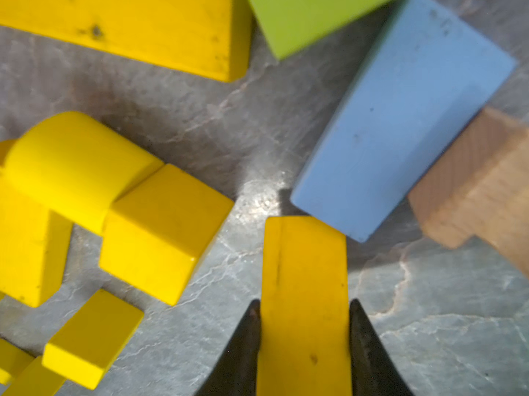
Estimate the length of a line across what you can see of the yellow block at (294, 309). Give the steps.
True span ≈ 3.0 cm
Edge pixels: (260, 309), (348, 309)
Apparent span = 348 − 260 = 88 px
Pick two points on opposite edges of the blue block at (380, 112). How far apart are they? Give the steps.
True span ≈ 2.9 cm
Edge pixels: (347, 91), (441, 153)
Apparent span = √((441 − 347)² + (153 − 91)²) = 113 px
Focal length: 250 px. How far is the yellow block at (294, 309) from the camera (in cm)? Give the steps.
Depth = focal length × true span / apparent span = 250 × 3.0 / 88 = 8.5 cm
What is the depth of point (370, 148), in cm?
6.8
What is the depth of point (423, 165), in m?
0.068
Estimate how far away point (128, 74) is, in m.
0.085
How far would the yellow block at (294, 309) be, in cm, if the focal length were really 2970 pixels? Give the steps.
Depth = focal length × true span / apparent span = 2970 × 3.0 / 88 = 101.2 cm
